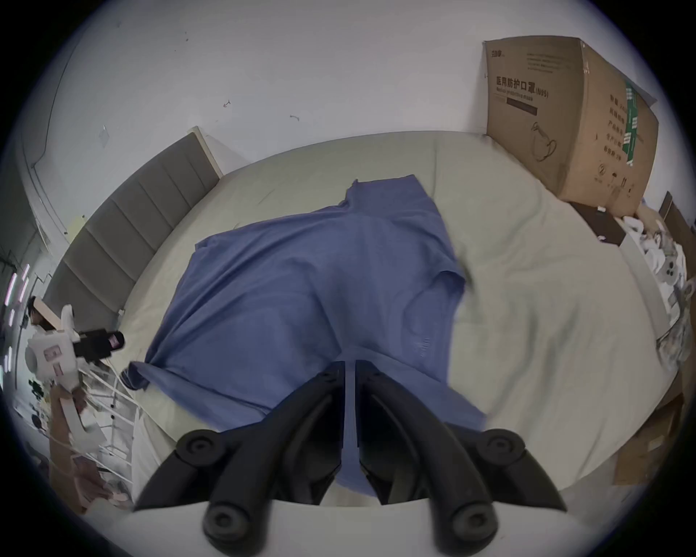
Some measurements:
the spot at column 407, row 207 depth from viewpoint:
379 millimeters
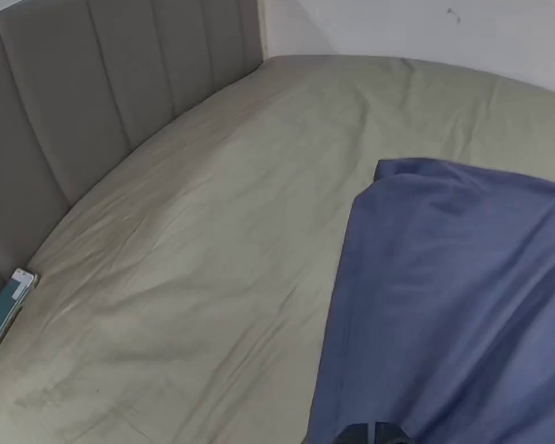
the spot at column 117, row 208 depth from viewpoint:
440 millimeters
